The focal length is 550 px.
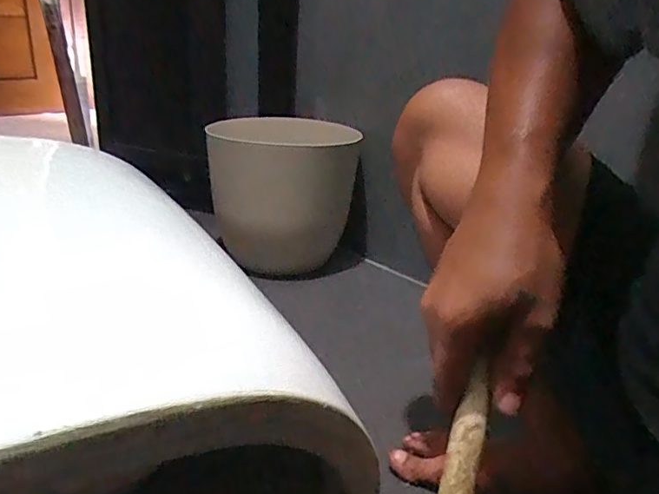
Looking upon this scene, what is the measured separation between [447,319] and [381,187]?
2.342 ft

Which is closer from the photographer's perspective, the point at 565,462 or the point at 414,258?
the point at 565,462

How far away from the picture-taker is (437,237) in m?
0.50

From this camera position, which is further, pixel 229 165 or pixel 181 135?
pixel 181 135

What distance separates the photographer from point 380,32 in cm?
95.8

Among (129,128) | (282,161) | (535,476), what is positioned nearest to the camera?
(535,476)

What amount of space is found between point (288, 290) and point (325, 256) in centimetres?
9.8

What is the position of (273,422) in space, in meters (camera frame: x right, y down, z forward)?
(-0.029, 0.088, 0.273)

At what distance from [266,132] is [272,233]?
0.28 m

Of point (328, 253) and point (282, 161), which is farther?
point (328, 253)

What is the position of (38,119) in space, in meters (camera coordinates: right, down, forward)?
(-1.010, -0.444, 1.849)

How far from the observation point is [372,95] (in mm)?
1041

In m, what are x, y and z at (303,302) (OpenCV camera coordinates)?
(-0.049, 0.104, 1.021)

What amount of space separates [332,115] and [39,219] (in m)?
0.62

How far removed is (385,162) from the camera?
1016 millimetres

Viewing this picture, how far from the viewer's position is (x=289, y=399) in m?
0.27

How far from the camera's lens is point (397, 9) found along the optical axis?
918 mm

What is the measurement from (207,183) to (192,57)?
0.51 meters

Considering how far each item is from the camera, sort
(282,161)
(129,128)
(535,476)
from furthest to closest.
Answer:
1. (129,128)
2. (282,161)
3. (535,476)

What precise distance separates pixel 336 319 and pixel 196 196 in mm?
575

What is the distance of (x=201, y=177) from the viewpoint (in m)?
1.32

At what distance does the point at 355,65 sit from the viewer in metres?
1.01

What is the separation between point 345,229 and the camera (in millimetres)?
1051
